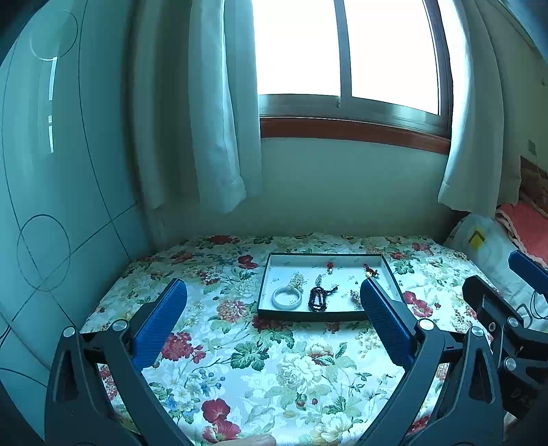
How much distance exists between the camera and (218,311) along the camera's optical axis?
0.437 m

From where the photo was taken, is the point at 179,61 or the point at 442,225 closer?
the point at 179,61

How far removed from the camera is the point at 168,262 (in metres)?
0.604

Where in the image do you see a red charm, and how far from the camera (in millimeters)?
(329, 265), 569 millimeters

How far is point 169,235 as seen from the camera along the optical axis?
863 millimetres

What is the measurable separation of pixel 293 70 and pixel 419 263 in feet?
2.783

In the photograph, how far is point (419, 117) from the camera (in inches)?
27.22

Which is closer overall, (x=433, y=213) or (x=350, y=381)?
(x=350, y=381)

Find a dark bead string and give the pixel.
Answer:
[319, 297]

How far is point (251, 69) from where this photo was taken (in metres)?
0.513

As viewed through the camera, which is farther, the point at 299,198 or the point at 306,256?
the point at 299,198

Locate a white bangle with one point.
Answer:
(287, 297)

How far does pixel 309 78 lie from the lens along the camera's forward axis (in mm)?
704

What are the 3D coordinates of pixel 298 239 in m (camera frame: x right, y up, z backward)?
(0.086, -0.063, -0.729)

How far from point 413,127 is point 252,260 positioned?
0.851 m

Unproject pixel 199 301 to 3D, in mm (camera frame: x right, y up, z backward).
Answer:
(-180, -192, -464)

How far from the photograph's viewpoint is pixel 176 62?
47.4cm

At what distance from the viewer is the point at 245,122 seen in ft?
1.886

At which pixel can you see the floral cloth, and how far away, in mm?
[240,360], 324 mm

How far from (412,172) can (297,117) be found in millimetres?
501

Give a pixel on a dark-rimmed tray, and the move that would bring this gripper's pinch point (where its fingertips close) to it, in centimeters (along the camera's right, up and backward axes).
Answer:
(263, 297), offset (-2.4, -14.3, -34.1)

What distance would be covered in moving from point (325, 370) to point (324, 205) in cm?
58.7
